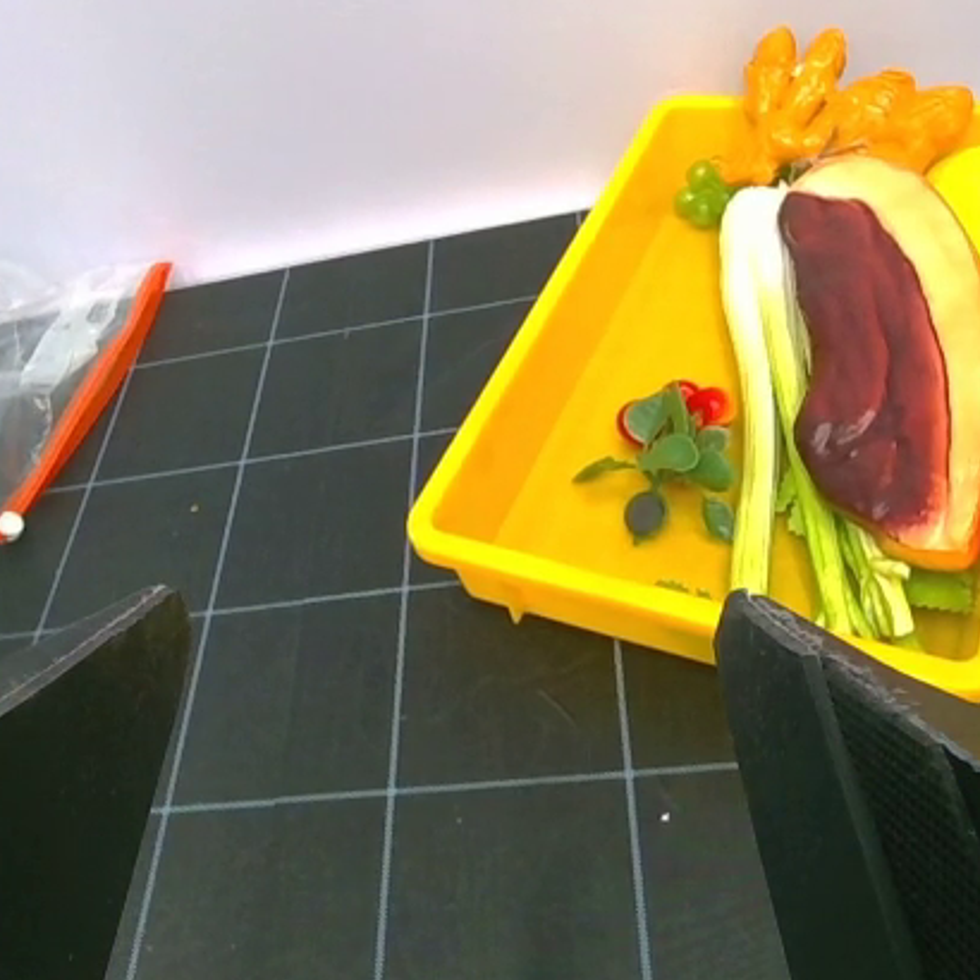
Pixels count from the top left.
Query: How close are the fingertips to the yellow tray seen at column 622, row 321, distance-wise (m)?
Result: 0.441 m
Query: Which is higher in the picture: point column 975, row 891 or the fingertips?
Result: The fingertips
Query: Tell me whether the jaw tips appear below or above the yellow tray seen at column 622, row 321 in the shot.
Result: Below
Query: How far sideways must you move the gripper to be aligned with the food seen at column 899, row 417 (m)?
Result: Right 0.186 m
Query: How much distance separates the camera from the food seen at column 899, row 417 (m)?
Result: 0.393 m
